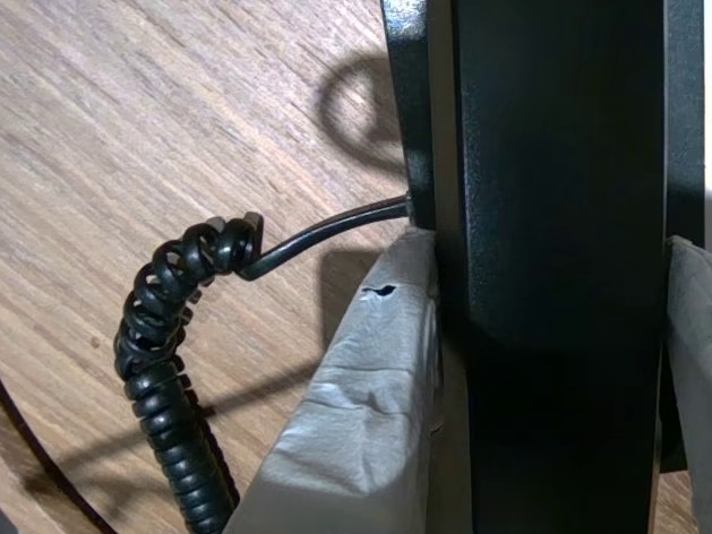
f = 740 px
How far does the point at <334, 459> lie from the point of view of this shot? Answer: ~0.091 m
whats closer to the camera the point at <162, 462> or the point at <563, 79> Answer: the point at <563, 79>
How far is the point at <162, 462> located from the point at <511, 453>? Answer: ~0.139 m
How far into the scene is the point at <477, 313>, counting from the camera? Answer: ~0.127 m
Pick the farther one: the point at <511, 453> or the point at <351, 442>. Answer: the point at <511, 453>
